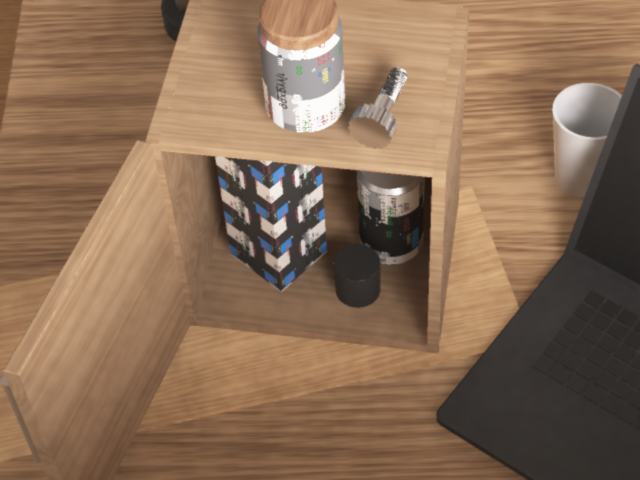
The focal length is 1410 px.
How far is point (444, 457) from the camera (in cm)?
133.3
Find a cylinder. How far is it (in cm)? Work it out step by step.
Pixel: (357, 275)
Endpoints: (356, 244), (358, 307)
Size in pixels = sqrt((358 - 356)**2 + (307 - 244)**2) = 63 px
True size ~ 6.3 cm
Distance from the camera = focal length * true size / size in pixels = 1410 * 6.3 / 63 = 141.0 cm
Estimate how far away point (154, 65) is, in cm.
165.9
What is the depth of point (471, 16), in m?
1.684
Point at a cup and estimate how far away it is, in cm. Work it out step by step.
Pixel: (582, 119)
Endpoints: (557, 182), (593, 83)
Size in pixels = sqrt((593 - 557)**2 + (182 - 83)**2) = 105 px
True size ~ 11.6 cm
Distance from the camera = focal length * true size / size in pixels = 1410 * 11.6 / 105 = 155.8 cm
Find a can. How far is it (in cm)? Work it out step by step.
Pixel: (391, 214)
Endpoints: (359, 217), (423, 218)
Size in pixels = sqrt((423 - 359)**2 + (218 - 217)**2) = 64 px
True size ~ 6.4 cm
Distance from the camera = focal length * true size / size in pixels = 1410 * 6.4 / 64 = 141.0 cm
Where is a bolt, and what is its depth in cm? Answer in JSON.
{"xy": [378, 116], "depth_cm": 116.4}
